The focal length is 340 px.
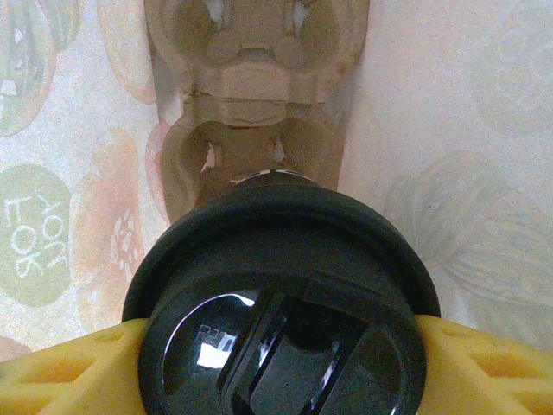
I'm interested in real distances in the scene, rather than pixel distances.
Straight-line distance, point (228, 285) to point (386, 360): 0.039 m.
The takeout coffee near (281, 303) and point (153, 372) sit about 0.033 m from each other.
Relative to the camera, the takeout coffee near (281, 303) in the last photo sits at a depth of 0.072 m.
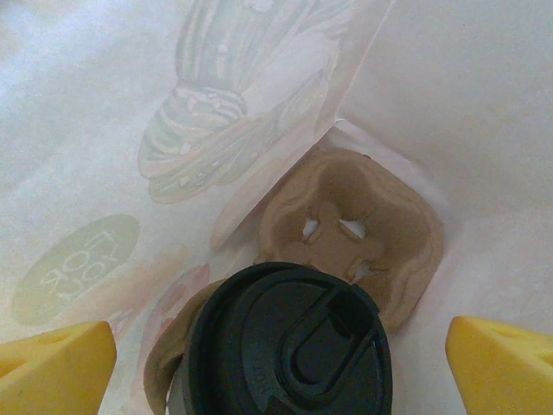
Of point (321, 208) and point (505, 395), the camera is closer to point (505, 395).
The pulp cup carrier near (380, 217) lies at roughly 0.262 m from the camera.
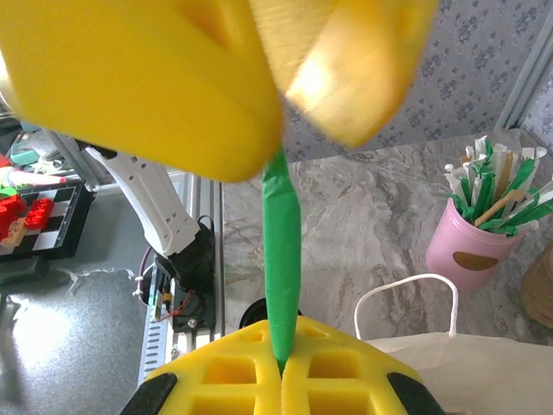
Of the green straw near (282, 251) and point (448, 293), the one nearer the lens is the green straw near (282, 251).
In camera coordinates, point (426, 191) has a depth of 0.691 m.
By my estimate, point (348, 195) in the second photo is 0.263 m from the camera.
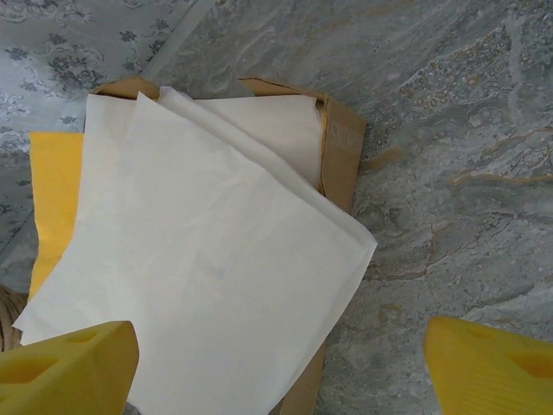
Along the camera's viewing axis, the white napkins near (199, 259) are 0.217 m out.
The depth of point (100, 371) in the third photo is 0.524 m.
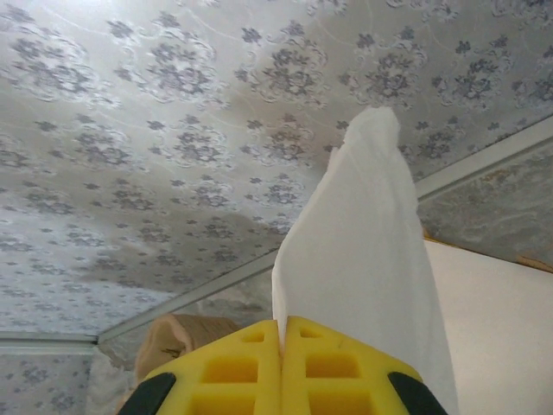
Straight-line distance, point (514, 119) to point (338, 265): 0.350 m.
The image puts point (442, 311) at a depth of 0.311 m.
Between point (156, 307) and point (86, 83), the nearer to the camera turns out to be point (86, 83).
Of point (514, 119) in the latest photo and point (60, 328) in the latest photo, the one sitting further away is point (60, 328) in the latest photo.
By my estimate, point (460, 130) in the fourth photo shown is 0.181 m from the camera.
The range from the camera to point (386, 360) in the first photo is 0.074 m.
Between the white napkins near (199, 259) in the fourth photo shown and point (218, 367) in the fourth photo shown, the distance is 0.065 m.
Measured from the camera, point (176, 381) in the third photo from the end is 0.061 m away.
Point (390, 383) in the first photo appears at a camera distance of 0.076 m.
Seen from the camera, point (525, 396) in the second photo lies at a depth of 0.066 m.
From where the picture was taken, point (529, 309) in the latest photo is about 0.272 m away.
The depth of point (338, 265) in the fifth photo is 0.123 m.
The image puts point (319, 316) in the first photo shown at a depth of 0.073 m.
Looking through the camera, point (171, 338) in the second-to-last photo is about 0.226 m away.
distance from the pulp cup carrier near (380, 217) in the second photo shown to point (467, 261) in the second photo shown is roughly 0.074 m
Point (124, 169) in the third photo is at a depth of 0.357 m.
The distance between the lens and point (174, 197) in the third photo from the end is 0.433 m.
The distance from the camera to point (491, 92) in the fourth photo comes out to 0.173 m.
